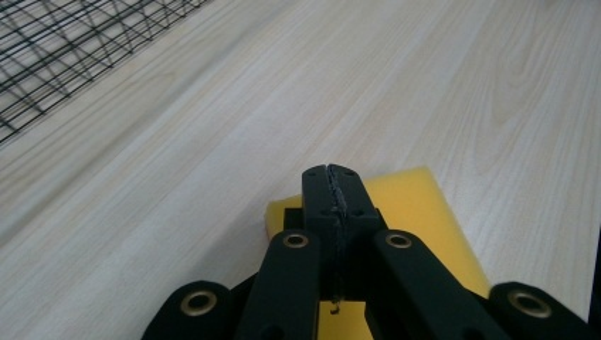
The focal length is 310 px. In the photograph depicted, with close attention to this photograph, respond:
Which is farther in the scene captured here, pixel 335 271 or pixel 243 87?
pixel 243 87

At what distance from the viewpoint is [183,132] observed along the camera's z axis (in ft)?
0.51

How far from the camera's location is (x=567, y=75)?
221 millimetres

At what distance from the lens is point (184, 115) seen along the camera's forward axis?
6.24 inches

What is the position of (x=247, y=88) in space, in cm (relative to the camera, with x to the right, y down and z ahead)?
(-3.0, -4.6, 17.2)

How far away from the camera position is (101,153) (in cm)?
14.3

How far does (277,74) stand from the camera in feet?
0.59

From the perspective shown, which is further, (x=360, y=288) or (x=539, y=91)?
(x=539, y=91)

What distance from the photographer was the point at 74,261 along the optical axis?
0.12 meters

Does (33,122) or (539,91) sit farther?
(539,91)

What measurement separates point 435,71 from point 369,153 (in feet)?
0.28

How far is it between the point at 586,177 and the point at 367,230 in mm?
185

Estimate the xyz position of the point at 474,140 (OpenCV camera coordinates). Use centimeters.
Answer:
(10.2, -1.7, 18.1)

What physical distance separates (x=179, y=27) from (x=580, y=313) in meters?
0.26

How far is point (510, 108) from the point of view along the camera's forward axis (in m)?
0.20

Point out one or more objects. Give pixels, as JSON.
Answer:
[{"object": "sponge", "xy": [417, 213]}]

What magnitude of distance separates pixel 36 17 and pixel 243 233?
6.68 inches

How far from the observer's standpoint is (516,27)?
237mm
